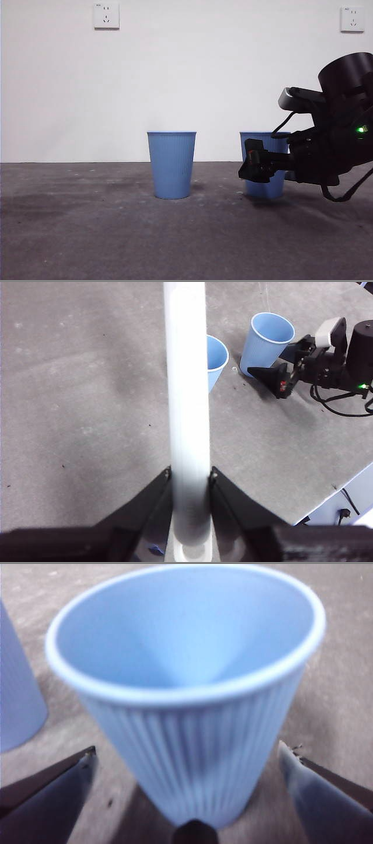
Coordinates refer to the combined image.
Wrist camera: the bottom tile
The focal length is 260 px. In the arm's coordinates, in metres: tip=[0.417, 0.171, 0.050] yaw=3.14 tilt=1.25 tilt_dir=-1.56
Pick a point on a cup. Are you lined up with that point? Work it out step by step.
Cup: at (186, 681)
Going straight down, the gripper lands at: (193, 789)
Error right in the picture ≈ -0.001 m
Error up in the picture ≈ 0.031 m
Picture right, in the arm's axes = (cos(yaw), sin(yaw)) = (cos(3.14), sin(3.14)) = (-1.000, 0.002)
Picture up, in the arm's axes = (-sin(yaw), cos(yaw)) = (-0.002, -1.000)
Move = error right × picture right + error up × picture up = -0.001 × (-1.000, 0.002) + 0.031 × (-0.002, -1.000) = (0.001, -0.031) m
Goal = tip + move = (0.417, 0.171) + (0.001, -0.031) = (0.418, 0.140) m
Length of the move = √(0.001² + (-0.031)²) = 0.031 m
Lined up (within 0.02 m)? 0.031 ≥ 0.02, so no
